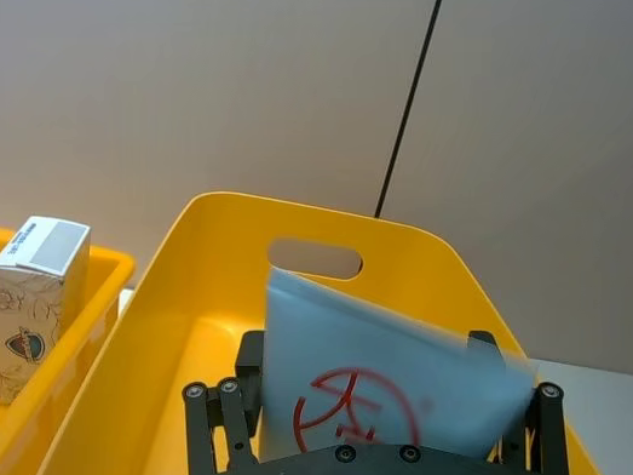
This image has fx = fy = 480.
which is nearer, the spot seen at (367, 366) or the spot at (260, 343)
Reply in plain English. Pretty sure it's the spot seen at (367, 366).
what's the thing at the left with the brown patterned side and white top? It's a small cardboard box.
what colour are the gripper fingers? They're black.
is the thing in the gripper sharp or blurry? a bit blurry
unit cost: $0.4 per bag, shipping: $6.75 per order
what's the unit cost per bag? $0.4
